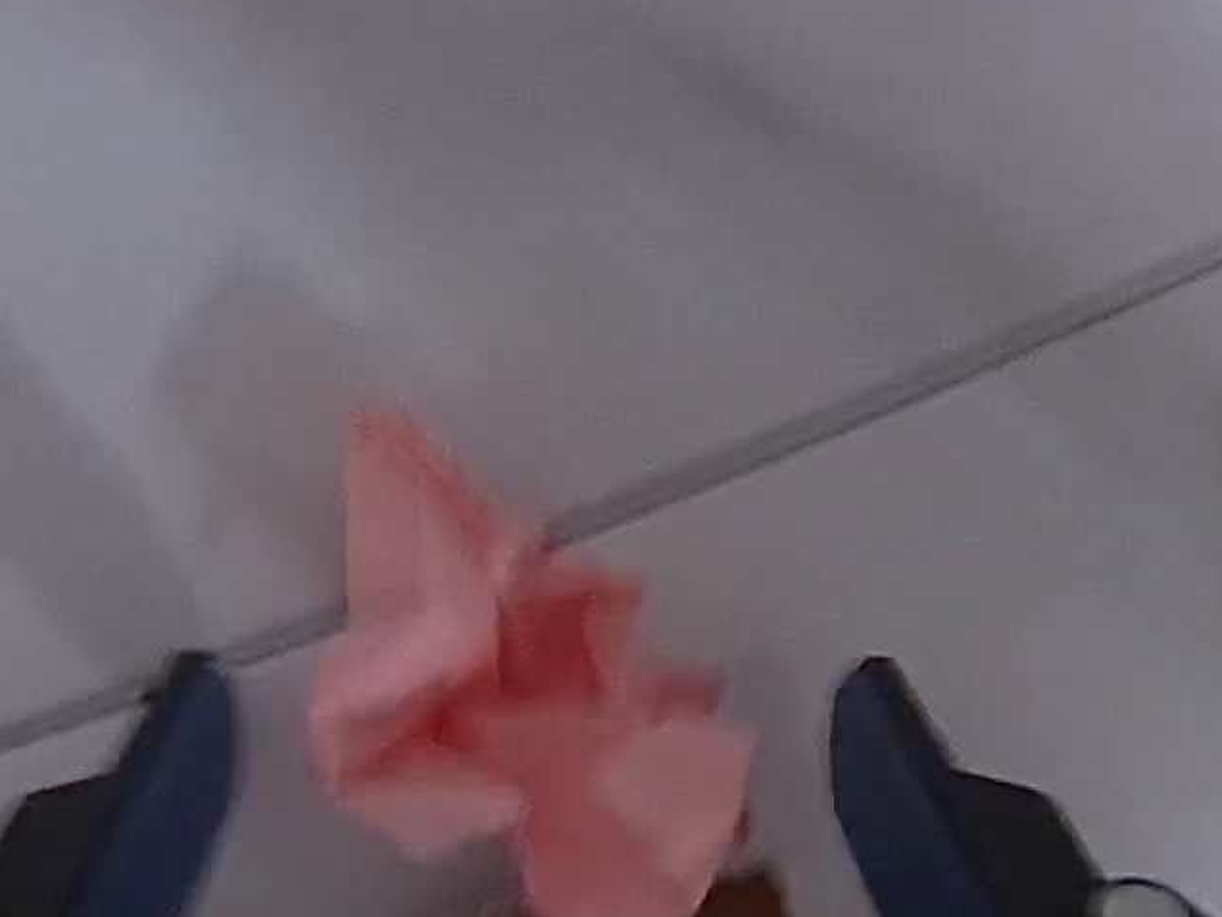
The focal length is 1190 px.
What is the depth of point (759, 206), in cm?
14.7
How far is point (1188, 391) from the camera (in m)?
0.15
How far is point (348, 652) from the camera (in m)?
0.12
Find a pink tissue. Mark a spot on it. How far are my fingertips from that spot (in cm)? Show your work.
Where the fingertips would meet: pixel (530, 709), depth ~ 13.1 cm
Pink tissue: pixel (490, 691), depth ~ 12.1 cm
Forward = object depth - fingertip depth = 12.1 - 13.1 = -1.0 cm
Right of the fingertips ~ -0.4 cm
Down from the fingertips ~ -0.5 cm
Total distance = sqrt(forward**2 + right**2 + down**2) = sqrt((-1.0)**2 + (-0.4)**2 + (-0.5)**2) = 1.2 cm
